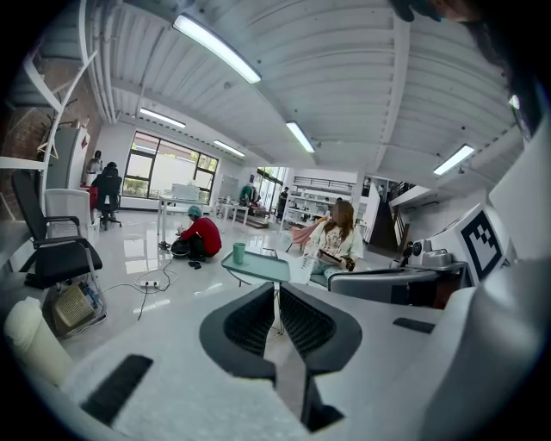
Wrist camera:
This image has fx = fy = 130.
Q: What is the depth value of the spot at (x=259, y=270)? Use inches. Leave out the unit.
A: 24.4
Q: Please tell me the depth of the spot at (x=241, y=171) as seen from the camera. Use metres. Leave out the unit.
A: 5.714
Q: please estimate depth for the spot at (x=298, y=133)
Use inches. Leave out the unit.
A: 89.9
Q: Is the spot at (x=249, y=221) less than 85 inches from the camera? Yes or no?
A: No.
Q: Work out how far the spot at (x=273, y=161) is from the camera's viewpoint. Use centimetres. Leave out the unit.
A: 492.6
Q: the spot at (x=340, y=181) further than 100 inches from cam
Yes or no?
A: Yes.
